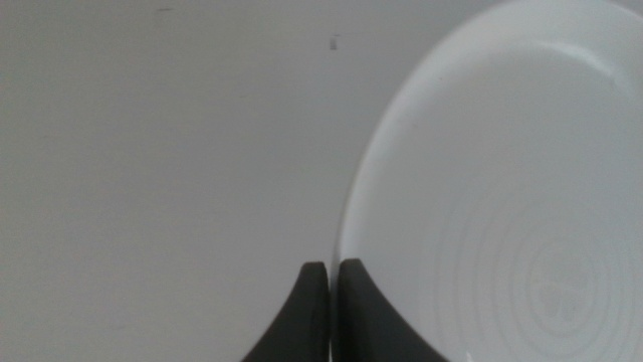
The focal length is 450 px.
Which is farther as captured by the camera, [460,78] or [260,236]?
[260,236]

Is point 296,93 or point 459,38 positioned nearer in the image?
point 459,38

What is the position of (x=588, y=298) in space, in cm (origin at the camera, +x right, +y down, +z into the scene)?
(8.6, 3.8, 15.0)

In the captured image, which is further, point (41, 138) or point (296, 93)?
point (296, 93)

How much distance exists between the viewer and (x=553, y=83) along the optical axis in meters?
0.152

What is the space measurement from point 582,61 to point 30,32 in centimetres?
28.7

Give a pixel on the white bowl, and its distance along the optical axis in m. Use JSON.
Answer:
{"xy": [502, 191], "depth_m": 0.145}

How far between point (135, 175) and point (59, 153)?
0.041 m

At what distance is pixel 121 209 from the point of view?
258 mm

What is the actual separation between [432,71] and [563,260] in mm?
75

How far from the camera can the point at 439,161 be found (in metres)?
0.141

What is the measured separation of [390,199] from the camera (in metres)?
0.138

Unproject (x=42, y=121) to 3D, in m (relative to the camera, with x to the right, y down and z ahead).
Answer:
(-0.160, -0.035, 0.257)

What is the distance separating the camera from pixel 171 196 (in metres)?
0.267

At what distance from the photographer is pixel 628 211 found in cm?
15.5

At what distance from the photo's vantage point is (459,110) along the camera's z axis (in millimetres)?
144

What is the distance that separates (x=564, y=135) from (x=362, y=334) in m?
0.110

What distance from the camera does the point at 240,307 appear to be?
0.263 metres
